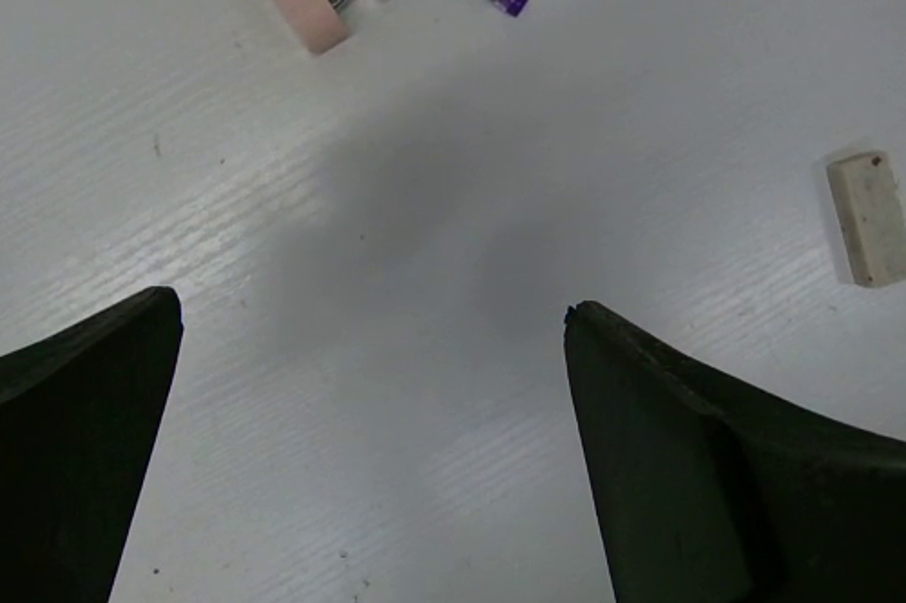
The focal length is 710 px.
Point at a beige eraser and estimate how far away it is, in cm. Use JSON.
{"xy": [861, 180], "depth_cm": 28.8}
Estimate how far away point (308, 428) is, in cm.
28.8
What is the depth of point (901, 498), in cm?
5.0
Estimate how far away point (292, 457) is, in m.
0.289
